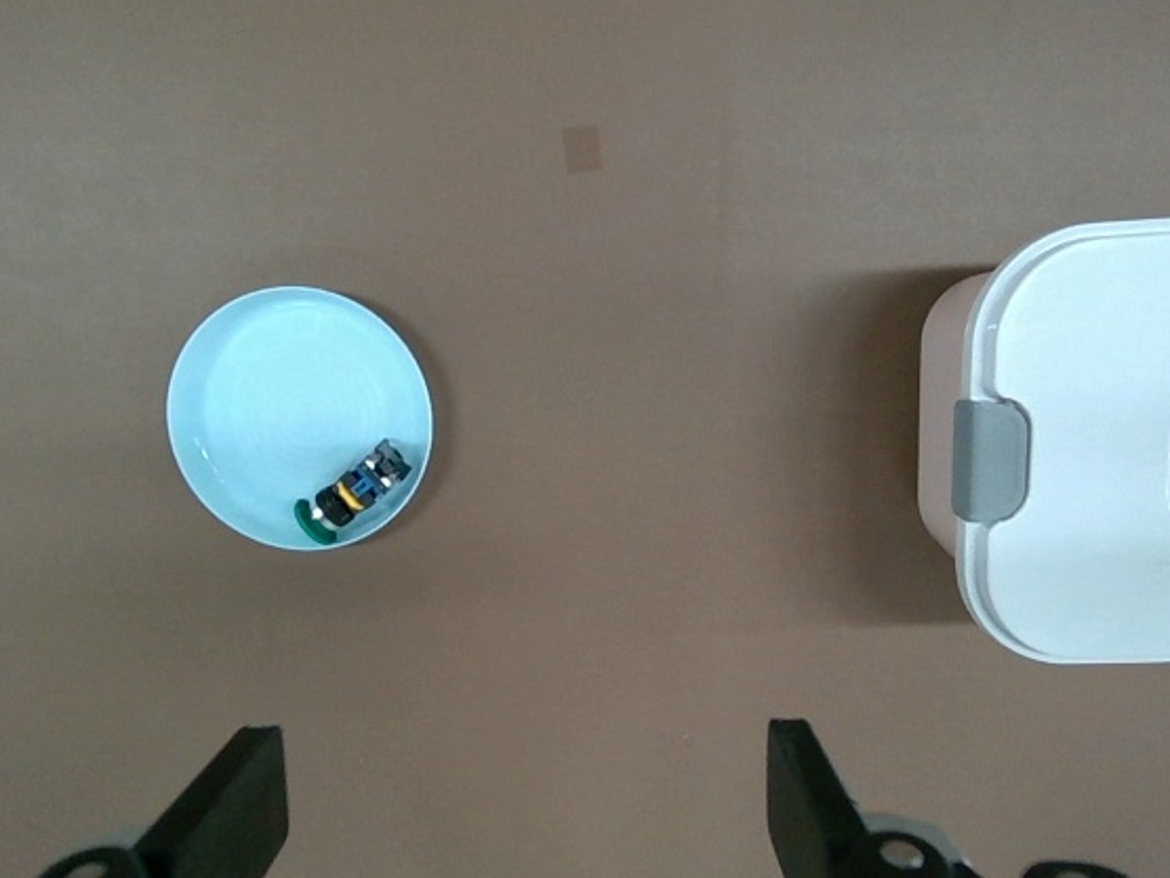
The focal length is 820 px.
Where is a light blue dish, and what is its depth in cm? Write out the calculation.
Location: (293, 377)
Edges: (205, 323), (397, 515)
Span in pixels = sqrt((397 - 205)**2 + (515 - 323)**2) = 272 px
Actual span ~ 18.6 cm
Depth = focal length * actual span / span in pixels = 820 * 18.6 / 272 = 56.1 cm
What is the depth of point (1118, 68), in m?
0.530
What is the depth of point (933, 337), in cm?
51.3
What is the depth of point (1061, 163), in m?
0.540
